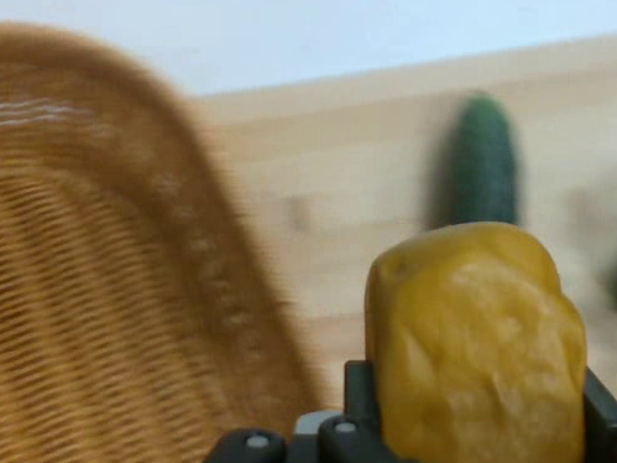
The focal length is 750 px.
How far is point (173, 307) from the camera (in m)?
0.382
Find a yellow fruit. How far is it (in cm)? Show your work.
Location: (476, 364)
Edge pixels: (375, 368), (585, 368)
Apparent span = 585 - 375 = 210 px
Actual span ≈ 4.2 cm
Distance = focal length × actual span / apparent span = 750 × 4.2 / 210 = 15.0 cm
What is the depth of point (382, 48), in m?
0.439
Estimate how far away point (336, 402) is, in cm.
31.0
